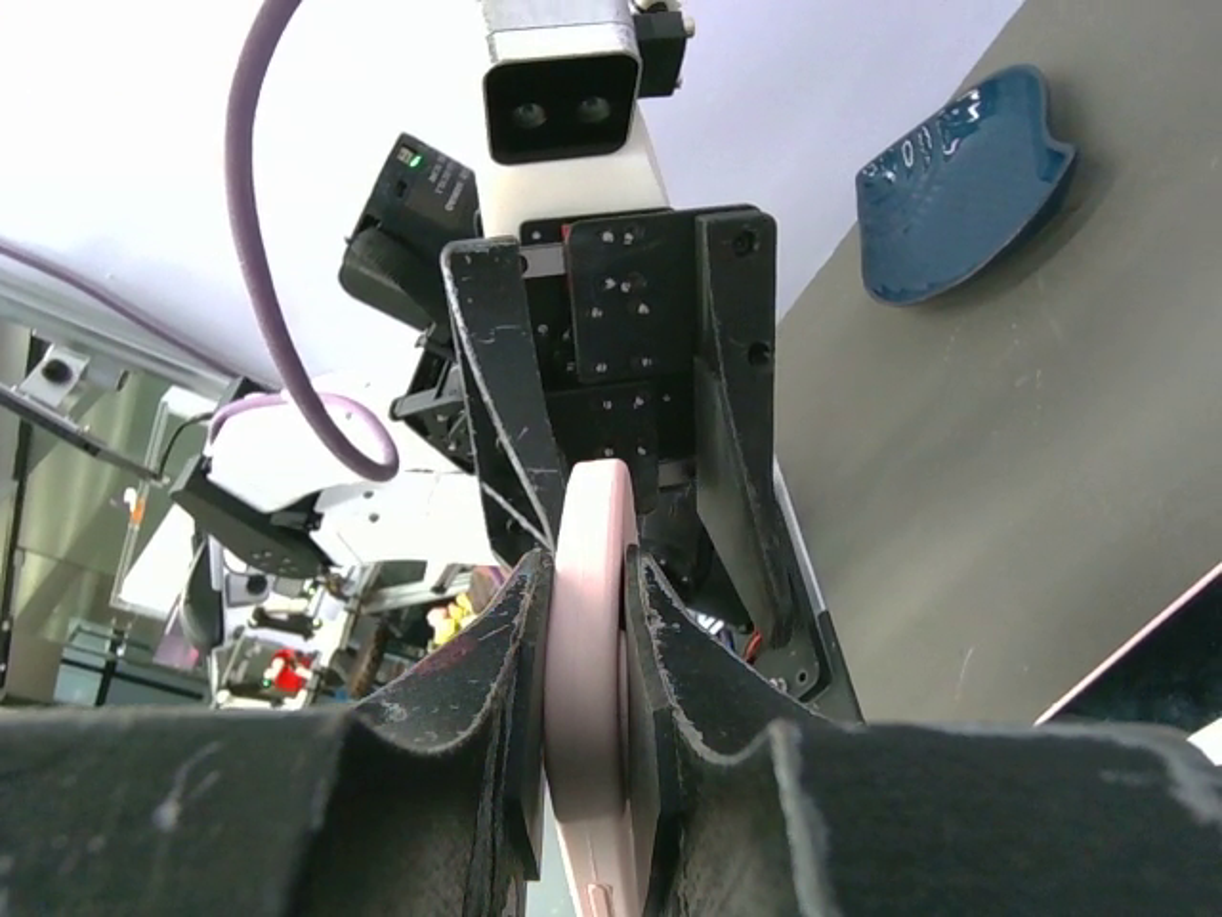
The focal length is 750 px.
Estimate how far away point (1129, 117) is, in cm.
40.7
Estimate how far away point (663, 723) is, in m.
0.071
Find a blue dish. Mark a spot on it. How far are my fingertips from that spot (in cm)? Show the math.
Where the fingertips would meet: at (591, 566), depth ≈ 14.9 cm
Blue dish: at (951, 195), depth ≈ 49.8 cm
Ahead = object depth − fingertip depth = 49.8 − 14.9 = 34.9 cm
Right of the fingertips ≈ 23.2 cm
Down from the fingertips ≈ -20.0 cm
Total distance = √(ahead² + right² + down²) = √(34.9² + 23.2² + (-20.0)²) = 46.4 cm
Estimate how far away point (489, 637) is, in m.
0.097
